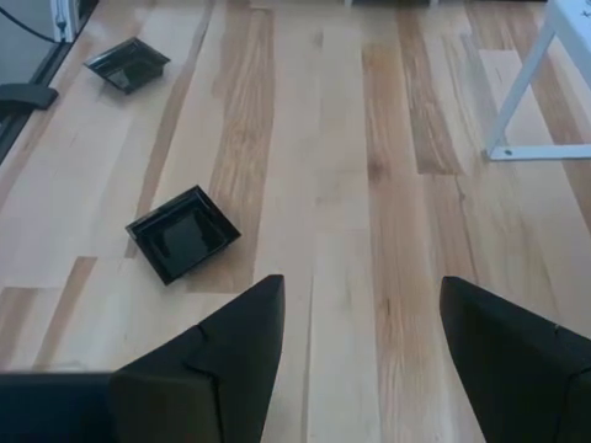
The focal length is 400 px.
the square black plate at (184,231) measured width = 6 cm.
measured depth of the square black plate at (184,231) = 31 cm.
